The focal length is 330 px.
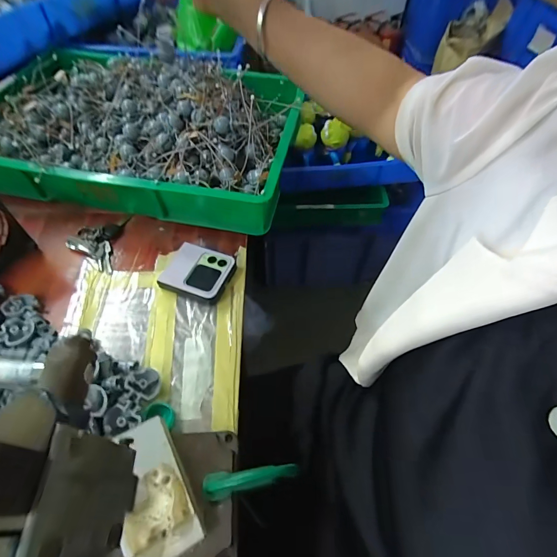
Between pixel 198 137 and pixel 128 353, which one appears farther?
pixel 198 137

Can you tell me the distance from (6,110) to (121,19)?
1.751 ft

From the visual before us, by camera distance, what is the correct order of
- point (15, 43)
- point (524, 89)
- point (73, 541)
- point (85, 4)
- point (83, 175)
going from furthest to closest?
point (85, 4) → point (15, 43) → point (83, 175) → point (524, 89) → point (73, 541)

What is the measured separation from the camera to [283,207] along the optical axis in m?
0.875

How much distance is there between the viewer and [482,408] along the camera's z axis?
19.6 cm

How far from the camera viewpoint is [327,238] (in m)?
1.146

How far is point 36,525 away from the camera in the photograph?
0.424ft

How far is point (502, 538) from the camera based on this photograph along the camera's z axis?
165 millimetres

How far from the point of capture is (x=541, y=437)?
0.169m

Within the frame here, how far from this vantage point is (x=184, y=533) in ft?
0.895

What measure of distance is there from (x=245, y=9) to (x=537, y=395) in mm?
405

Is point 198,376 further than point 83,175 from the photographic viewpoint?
No

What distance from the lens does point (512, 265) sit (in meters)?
0.198

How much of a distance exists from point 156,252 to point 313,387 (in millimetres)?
310

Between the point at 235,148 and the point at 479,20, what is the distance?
2.495 m

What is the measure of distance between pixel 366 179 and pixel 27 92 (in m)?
0.772

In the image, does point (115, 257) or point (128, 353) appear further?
point (115, 257)

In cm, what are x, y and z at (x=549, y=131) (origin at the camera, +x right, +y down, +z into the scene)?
(17.8, -9.7, 21.6)

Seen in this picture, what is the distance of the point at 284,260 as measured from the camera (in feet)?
3.982

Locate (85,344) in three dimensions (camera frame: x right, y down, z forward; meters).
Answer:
(-0.124, 0.042, 0.210)

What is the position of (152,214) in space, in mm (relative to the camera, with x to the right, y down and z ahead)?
(-208, -106, 540)

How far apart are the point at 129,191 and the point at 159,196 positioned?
1.93 inches

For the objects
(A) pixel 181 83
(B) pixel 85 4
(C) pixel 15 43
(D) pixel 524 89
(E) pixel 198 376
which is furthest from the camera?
(B) pixel 85 4
